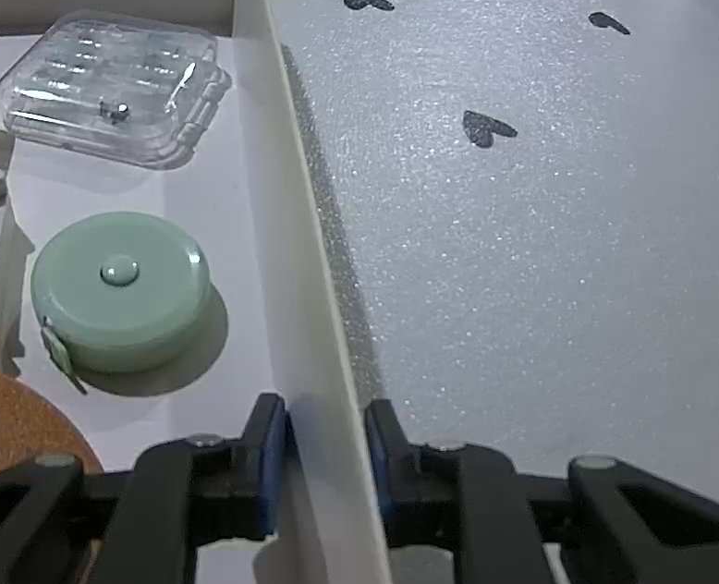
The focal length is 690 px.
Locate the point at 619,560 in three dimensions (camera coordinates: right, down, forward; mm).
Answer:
(28, 29, 67)

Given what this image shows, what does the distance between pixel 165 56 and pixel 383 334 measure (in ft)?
0.516

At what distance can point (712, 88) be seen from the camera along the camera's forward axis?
368 millimetres

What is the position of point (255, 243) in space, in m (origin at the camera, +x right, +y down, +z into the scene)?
(-0.033, -0.015, 0.219)

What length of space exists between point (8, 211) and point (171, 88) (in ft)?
0.309

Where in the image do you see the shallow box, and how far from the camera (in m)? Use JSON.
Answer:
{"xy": [301, 179], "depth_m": 0.168}

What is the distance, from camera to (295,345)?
0.544ft

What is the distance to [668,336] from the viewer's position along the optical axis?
228mm

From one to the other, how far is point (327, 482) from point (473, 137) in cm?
19.4

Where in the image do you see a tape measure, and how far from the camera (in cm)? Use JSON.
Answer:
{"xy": [123, 288], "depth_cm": 18.0}

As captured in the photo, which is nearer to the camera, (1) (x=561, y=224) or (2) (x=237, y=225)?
(2) (x=237, y=225)

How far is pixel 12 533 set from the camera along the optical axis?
0.213ft

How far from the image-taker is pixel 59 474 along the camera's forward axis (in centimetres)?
8.0

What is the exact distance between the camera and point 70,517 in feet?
0.253

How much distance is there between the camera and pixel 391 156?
0.264 metres

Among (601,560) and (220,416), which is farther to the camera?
(220,416)

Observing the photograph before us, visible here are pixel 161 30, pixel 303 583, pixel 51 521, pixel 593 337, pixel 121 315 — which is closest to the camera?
pixel 51 521

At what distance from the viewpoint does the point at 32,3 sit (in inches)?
10.78

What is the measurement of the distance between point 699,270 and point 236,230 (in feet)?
0.595
